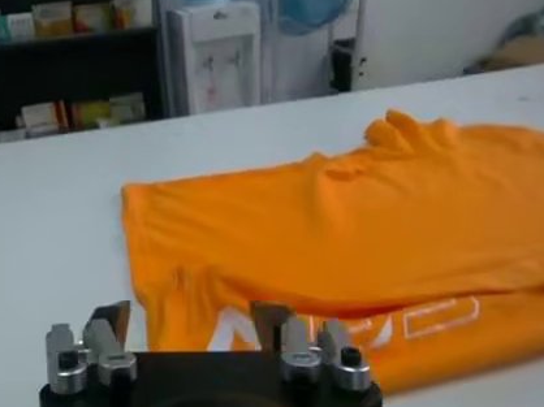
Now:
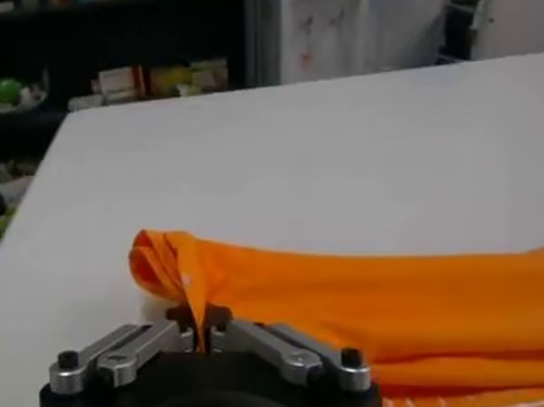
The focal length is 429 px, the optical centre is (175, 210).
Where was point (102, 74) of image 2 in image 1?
[24, 110]
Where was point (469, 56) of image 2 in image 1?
[350, 89]
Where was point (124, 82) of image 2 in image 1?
[46, 116]
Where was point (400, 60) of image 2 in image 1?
[298, 92]
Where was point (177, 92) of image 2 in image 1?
[97, 125]
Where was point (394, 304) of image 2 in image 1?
[161, 276]
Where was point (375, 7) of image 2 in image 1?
[270, 47]
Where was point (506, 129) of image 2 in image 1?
[295, 153]
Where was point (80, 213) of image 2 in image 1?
out of view
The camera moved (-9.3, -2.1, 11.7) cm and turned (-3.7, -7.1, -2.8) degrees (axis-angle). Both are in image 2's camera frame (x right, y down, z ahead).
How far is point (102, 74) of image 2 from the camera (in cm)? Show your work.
Same point in image 1: (24, 110)
Lens distortion: small
Without the rotation = (24, 110) rotated by (3.7, 7.1, 2.8) degrees = (85, 78)
Shift in x = 85 - 102 = -17 px
Pixels from centre = 85 - 175 = -90 px
Depth = (focal length * move right - pixels from centre * move ahead) / shift = (429 * (-9.3) - (-90) * 11.7) / (-17) = (-3989.7 - (-1053)) / (-17) = -2936.7 / (-17) = 172.7 cm
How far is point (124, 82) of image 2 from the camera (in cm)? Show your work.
Same point in image 1: (46, 116)
Lens distortion: small
Without the rotation = (46, 116) rotated by (3.7, 7.1, 2.8) degrees = (106, 85)
Shift in x = 106 - 124 = -18 px
Pixels from centre = 106 - 175 = -69 px
Depth = (focal length * move right - pixels from centre * move ahead) / shift = (429 * (-9.3) - (-69) * 11.7) / (-18) = (-3989.7 - (-807.3)) / (-18) = -3182.4 / (-18) = 176.8 cm
